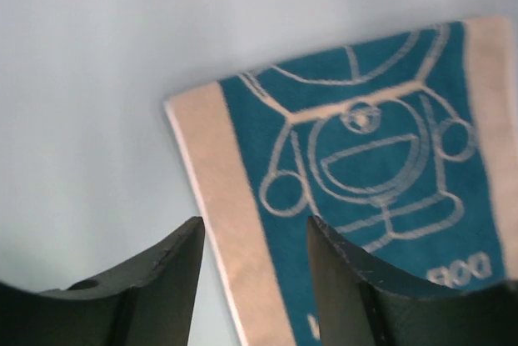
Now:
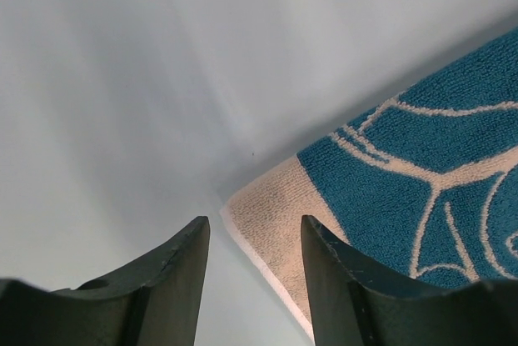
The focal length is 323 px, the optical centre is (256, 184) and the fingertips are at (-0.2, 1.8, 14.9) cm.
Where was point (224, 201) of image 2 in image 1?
[167, 99]
